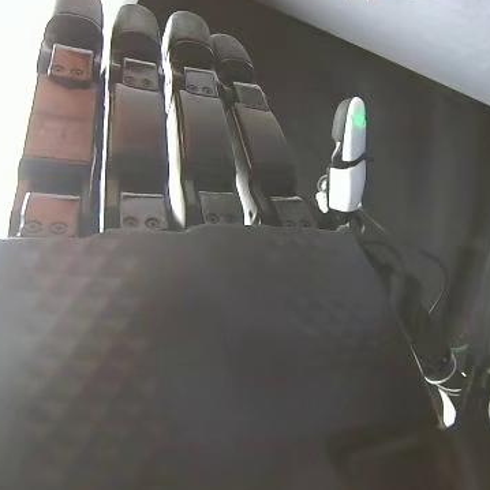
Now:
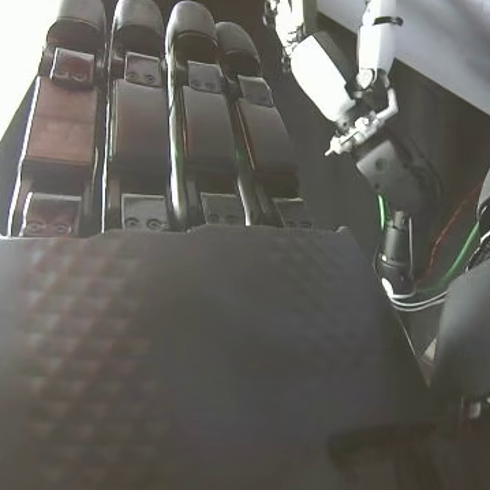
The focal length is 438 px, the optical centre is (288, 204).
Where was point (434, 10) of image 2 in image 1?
[451, 25]
